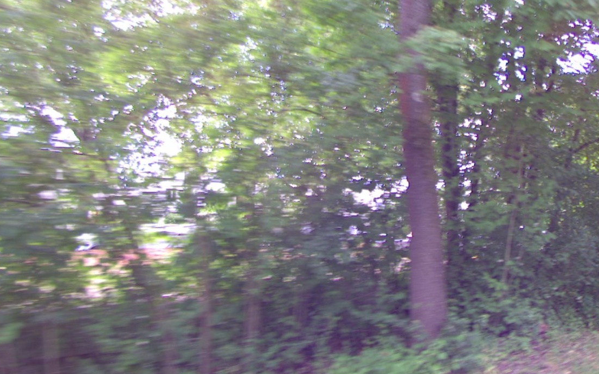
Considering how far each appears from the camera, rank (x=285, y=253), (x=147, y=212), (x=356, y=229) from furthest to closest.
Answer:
(x=356, y=229) > (x=285, y=253) > (x=147, y=212)

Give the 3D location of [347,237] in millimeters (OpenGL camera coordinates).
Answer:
(504, -506, -5562)

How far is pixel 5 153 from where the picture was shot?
4348 millimetres

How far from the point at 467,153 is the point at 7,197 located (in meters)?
5.04

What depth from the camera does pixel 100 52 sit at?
3.44 meters

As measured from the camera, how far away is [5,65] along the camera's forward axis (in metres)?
3.75

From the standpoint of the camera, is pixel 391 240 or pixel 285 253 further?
pixel 391 240

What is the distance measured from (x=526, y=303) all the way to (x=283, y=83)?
4.22 m

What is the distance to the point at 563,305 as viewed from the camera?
22.6ft

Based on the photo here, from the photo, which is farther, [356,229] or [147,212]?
[356,229]

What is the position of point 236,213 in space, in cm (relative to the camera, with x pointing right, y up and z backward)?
(-54, -23, -483)

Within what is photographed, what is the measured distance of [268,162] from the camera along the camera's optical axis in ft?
15.0

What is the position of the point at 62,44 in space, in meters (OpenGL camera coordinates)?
(-1.33, 0.78, -3.33)

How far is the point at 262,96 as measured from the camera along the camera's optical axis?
576 cm

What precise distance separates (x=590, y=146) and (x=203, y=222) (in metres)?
7.58

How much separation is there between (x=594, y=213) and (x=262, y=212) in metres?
5.70

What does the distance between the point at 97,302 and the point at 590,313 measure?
255 inches

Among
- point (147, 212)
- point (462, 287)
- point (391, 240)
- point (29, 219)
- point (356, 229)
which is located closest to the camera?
point (29, 219)

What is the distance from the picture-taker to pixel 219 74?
395 centimetres

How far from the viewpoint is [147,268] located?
4763mm

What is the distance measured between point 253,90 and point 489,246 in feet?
10.6

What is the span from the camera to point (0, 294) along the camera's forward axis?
402cm
